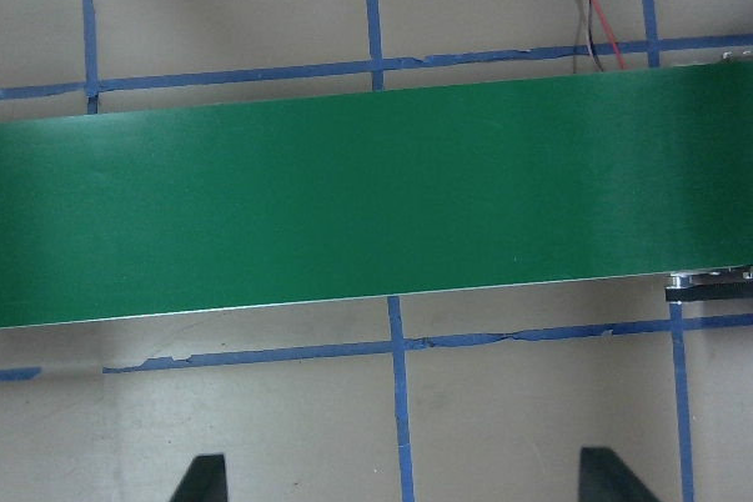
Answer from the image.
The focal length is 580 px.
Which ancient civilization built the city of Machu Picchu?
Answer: Machu Picchu was built by the Inca civilization.
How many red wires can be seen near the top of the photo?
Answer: There is one red wire.
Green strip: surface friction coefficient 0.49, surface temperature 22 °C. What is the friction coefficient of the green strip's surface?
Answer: It is 0.49.
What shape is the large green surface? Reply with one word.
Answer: Rectangle
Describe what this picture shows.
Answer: A long green strip, which looks like a conveyor belt, runs across a beige surface marked with a grid of blue lines, with two dark gripper tips at the bottom edge.
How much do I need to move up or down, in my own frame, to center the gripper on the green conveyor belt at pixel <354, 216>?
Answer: Nudge it 6.1 cm up.
